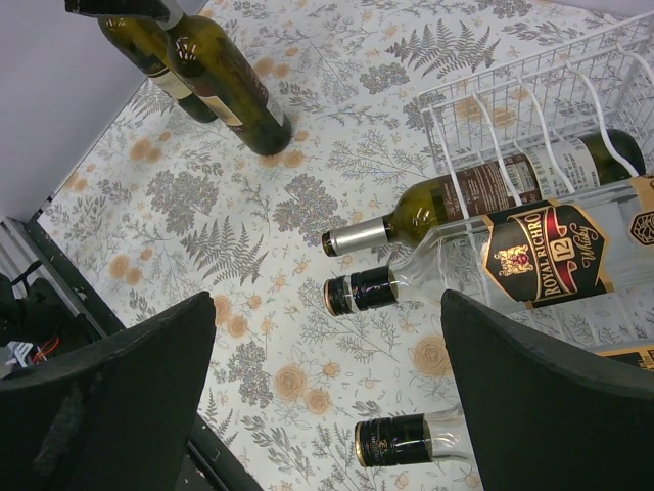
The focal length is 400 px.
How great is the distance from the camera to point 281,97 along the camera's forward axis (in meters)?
0.635

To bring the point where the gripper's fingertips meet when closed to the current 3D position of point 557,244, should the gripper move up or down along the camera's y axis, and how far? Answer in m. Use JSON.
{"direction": "up", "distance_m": 0.022}

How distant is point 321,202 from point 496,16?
35.0 centimetres

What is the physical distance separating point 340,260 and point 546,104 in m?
0.312

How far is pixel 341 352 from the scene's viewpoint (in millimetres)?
469

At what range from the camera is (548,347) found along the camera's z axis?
8.9cm

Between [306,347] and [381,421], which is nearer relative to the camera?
[381,421]

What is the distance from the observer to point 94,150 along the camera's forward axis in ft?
2.513

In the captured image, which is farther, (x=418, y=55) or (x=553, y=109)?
(x=418, y=55)

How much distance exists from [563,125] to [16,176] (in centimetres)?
93.1

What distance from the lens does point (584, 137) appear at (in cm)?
34.4

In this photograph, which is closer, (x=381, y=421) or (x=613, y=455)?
(x=613, y=455)

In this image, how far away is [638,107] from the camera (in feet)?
1.441

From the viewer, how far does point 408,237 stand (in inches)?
15.40

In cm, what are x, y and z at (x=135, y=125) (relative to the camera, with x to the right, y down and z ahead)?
(-36.8, -23.4, 74.6)

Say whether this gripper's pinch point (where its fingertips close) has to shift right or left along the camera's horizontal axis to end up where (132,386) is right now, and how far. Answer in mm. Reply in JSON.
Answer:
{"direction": "left", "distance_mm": 42}

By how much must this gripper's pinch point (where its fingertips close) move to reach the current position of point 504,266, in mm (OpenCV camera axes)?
(108, -9, 94)

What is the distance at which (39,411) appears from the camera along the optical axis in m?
0.060

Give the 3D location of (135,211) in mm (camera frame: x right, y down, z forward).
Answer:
(-329, -65, 670)

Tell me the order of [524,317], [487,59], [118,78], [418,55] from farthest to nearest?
[118,78] → [418,55] → [487,59] → [524,317]

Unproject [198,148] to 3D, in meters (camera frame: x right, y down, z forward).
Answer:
(-0.220, -0.168, 0.665)

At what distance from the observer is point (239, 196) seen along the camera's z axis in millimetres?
600

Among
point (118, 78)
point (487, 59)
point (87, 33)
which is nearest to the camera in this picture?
point (487, 59)

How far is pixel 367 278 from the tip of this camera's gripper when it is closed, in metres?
0.142

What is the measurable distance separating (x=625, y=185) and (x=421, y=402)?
28.6 centimetres

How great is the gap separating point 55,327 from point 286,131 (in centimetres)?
47.3

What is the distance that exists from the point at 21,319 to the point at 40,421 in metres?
0.651
